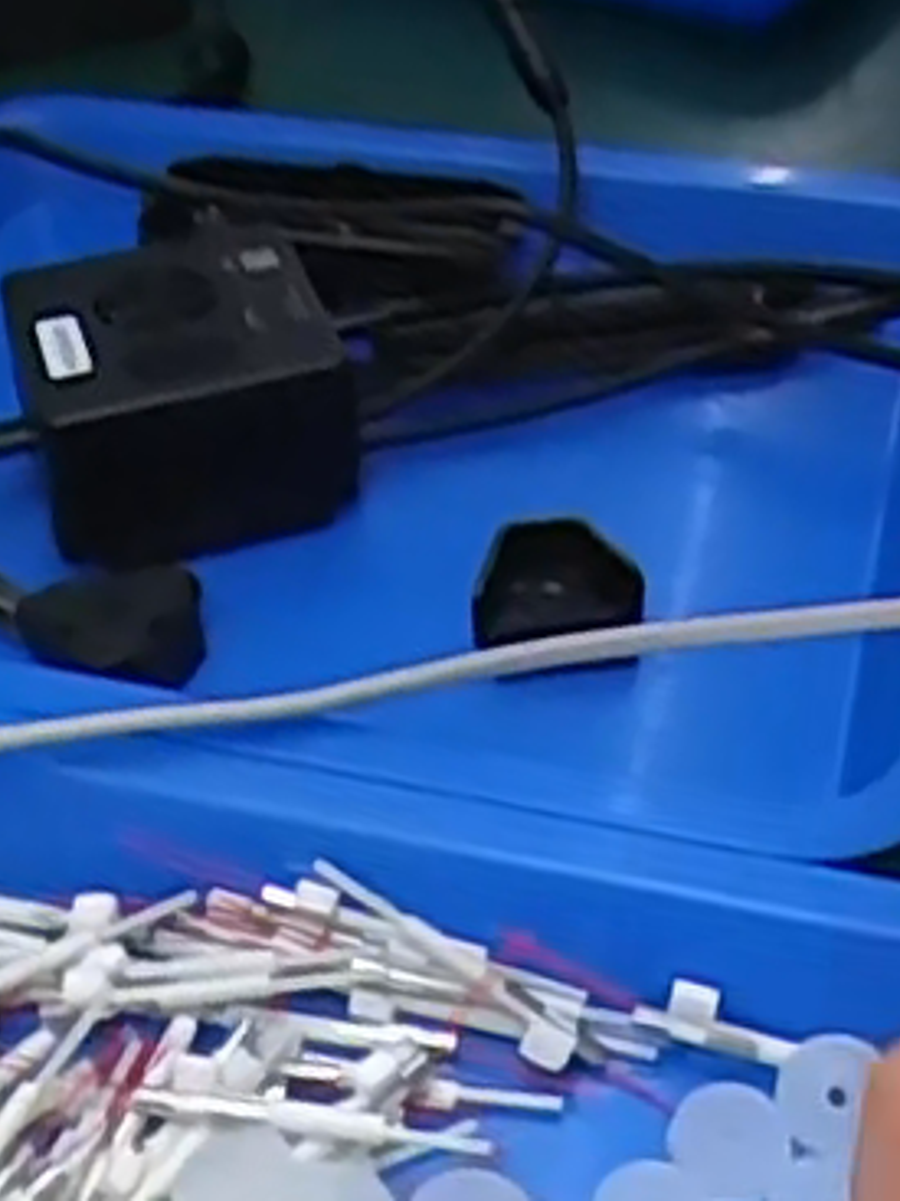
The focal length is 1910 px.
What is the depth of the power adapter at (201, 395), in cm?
48.1
